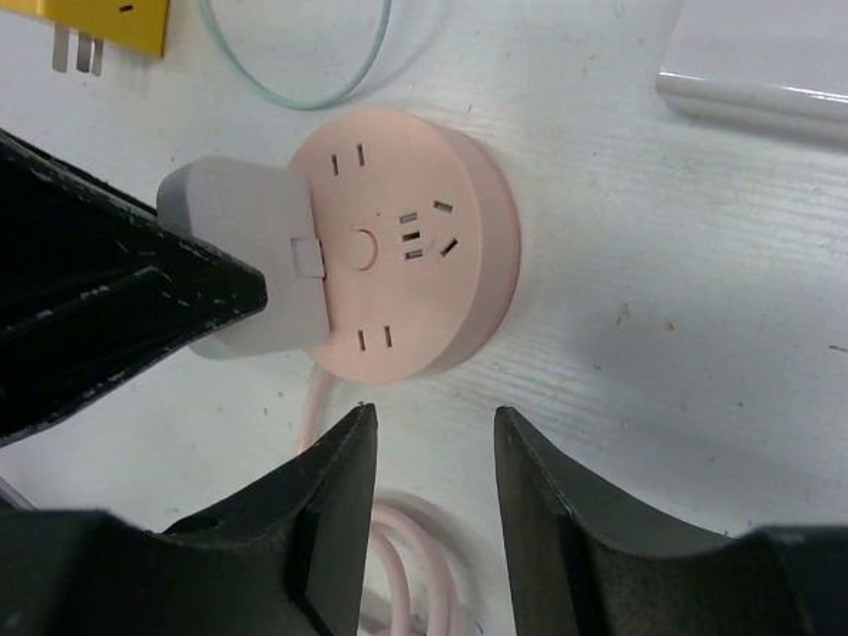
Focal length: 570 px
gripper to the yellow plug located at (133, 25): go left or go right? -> Left, judging by the image.
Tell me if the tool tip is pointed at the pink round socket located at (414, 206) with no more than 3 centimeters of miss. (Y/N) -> Y
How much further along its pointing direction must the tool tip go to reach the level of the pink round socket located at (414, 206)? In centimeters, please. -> Roughly 7.7 centimeters ahead of the tips.
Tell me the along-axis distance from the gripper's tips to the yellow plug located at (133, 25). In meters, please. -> Roughly 0.226 meters.
